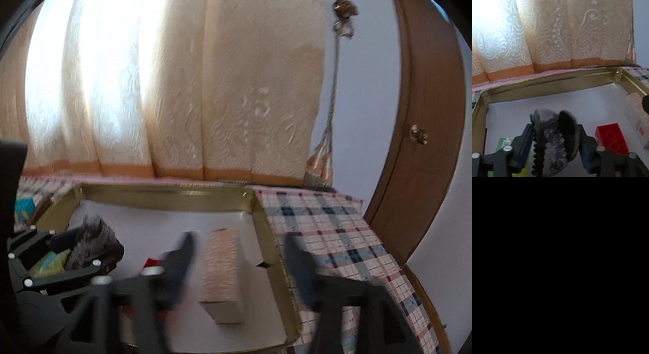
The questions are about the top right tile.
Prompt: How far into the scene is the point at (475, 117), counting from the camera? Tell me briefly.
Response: Along the camera's viewing axis, the point at (475, 117) is 12.7 cm out.

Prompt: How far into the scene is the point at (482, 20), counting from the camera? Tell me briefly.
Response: Along the camera's viewing axis, the point at (482, 20) is 17.5 cm out.

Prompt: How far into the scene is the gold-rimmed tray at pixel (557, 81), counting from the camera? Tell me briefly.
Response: Along the camera's viewing axis, the gold-rimmed tray at pixel (557, 81) is 21.0 cm out.

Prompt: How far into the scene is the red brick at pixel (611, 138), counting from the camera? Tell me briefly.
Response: Along the camera's viewing axis, the red brick at pixel (611, 138) is 11.8 cm out.

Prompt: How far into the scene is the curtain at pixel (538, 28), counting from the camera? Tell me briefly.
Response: Along the camera's viewing axis, the curtain at pixel (538, 28) is 23.9 cm out.

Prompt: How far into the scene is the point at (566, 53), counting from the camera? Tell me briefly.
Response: Along the camera's viewing axis, the point at (566, 53) is 29.4 cm out.

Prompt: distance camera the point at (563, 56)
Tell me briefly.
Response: In this image, the depth of the point at (563, 56) is roughly 29.8 cm.

